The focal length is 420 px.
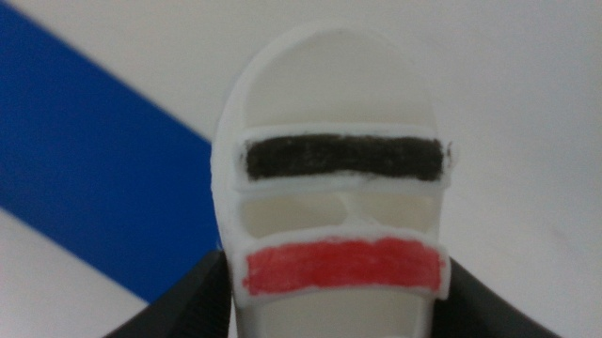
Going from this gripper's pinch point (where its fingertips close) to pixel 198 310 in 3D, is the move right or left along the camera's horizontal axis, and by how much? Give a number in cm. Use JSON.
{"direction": "left", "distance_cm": 2.7}

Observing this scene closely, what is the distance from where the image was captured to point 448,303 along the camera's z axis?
0.096m

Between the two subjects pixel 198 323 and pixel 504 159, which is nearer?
pixel 198 323

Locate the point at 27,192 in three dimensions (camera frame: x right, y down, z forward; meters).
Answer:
(-0.149, 0.012, 0.238)

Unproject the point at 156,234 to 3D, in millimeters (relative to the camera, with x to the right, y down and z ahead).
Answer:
(-80, 37, 247)

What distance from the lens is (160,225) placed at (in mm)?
247

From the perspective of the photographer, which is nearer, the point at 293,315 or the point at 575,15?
the point at 293,315

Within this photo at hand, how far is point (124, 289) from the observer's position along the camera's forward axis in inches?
9.69

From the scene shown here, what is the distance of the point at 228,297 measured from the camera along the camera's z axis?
0.376 ft

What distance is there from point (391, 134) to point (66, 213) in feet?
0.695

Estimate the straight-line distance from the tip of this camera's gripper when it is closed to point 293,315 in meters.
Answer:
0.031

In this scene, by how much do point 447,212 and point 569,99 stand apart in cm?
10.3

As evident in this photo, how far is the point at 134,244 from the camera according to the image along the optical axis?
9.67 inches

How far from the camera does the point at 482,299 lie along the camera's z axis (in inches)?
3.54

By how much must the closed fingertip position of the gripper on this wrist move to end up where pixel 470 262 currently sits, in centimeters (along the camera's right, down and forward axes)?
(10.1, 2.4, 14.3)

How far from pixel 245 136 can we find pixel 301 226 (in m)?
0.023

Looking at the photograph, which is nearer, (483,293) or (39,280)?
(483,293)

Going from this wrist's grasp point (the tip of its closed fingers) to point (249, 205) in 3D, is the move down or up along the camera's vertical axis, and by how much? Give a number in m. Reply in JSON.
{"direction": "up", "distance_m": 0.025}

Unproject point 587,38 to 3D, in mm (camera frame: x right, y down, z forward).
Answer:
(181, -82, 263)

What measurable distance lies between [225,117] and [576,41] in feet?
0.722

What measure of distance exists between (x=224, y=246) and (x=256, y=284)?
0.059ft

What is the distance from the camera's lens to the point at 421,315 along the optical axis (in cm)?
11.0

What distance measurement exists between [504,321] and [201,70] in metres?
0.211

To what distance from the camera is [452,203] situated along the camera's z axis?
26.0cm

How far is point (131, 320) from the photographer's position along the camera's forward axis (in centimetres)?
8.0
